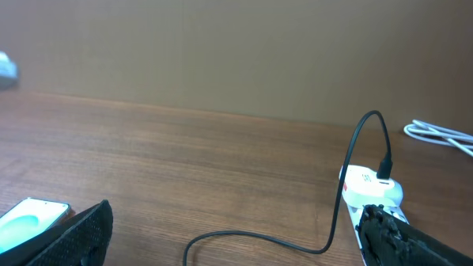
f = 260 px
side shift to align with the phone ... left by 249 millimetres
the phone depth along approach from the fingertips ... 166 millimetres
